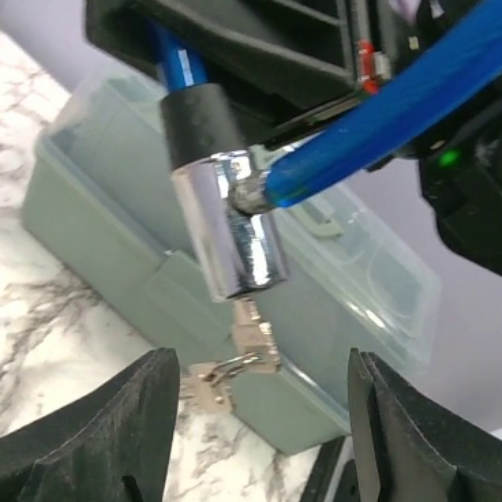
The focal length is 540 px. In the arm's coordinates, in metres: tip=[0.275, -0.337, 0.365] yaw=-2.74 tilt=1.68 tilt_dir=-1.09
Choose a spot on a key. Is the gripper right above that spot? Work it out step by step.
Key: pixel (250, 332)
Where the gripper would land: (253, 372)
Error right in the picture ≈ -0.005 m
Error up in the picture ≈ 0.010 m
Picture right, in the arm's axes = (cos(yaw), sin(yaw)) = (cos(-2.74), sin(-2.74)) = (-0.920, -0.391)
Picture up, in the arm's axes = (-sin(yaw), cos(yaw)) = (0.391, -0.920)
Move = error right × picture right + error up × picture up = -0.005 × (-0.920, -0.391) + 0.010 × (0.391, -0.920) = (0.009, -0.007) m
Target = tip + move = (0.275, -0.337) + (0.009, -0.007) = (0.284, -0.344) m
Distance to move = √(0.009² + (-0.007)²) = 0.011 m
Lined up (within 0.02 m)? 0.011 < 0.02, so yes
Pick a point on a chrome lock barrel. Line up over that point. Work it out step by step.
Chrome lock barrel: pixel (232, 223)
Where the gripper would land: (253, 372)
Error right in the picture ≈ -0.025 m
Error up in the picture ≈ 0.023 m
Picture right, in the arm's axes = (cos(yaw), sin(yaw)) = (cos(-2.74), sin(-2.74)) = (-0.920, -0.391)
Picture up, in the arm's axes = (-sin(yaw), cos(yaw)) = (0.391, -0.920)
Move = error right × picture right + error up × picture up = -0.025 × (-0.920, -0.391) + 0.023 × (0.391, -0.920) = (0.032, -0.011) m
Target = tip + move = (0.275, -0.337) + (0.032, -0.011) = (0.307, -0.348) m
Distance to move = √(0.032² + (-0.011)²) = 0.034 m
Lined up to begin with (within 0.02 m)? 0.034 ≥ 0.02, so no
